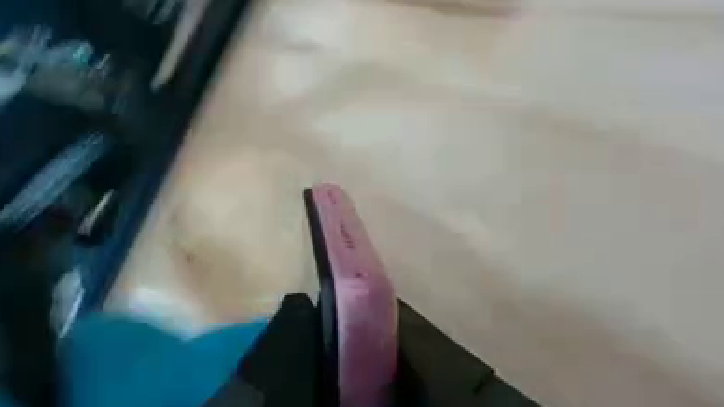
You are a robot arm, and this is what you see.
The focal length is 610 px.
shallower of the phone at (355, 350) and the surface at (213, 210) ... The phone at (355, 350).
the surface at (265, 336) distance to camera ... 8 centimeters.
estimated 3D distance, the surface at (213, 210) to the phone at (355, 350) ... 42 centimeters.
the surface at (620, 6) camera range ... 26 centimeters.
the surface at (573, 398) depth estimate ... 20 centimeters.
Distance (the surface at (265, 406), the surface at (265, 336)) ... 2 centimeters.
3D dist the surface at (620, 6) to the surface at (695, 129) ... 7 centimeters.
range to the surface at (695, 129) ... 21 centimeters.
